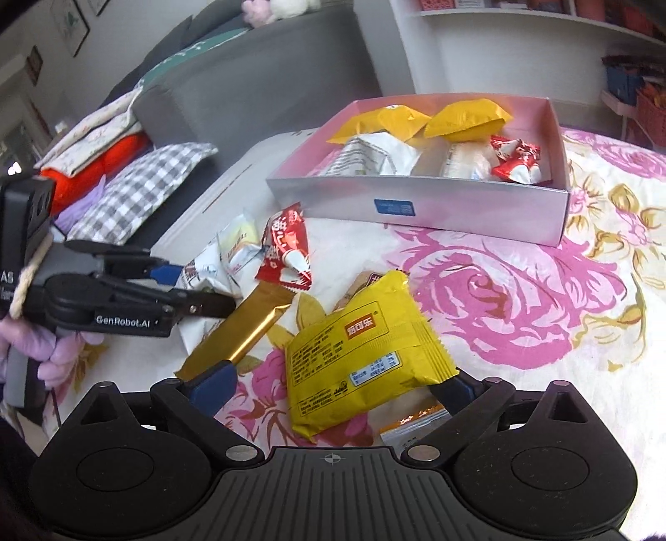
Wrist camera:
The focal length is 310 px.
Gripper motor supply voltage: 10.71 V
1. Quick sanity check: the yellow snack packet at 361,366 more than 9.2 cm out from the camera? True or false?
True
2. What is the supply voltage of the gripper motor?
10.71 V
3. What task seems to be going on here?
Sorting packets into a box
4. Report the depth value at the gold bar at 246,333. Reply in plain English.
The camera depth at the gold bar at 246,333 is 21.5 cm.
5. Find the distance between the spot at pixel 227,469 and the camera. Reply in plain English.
The range from the camera to the spot at pixel 227,469 is 5.2 cm.
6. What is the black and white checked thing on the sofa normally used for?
Resting or leaning on
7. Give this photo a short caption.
Gripper reaching among wrapped snacks on a floral tablecloth
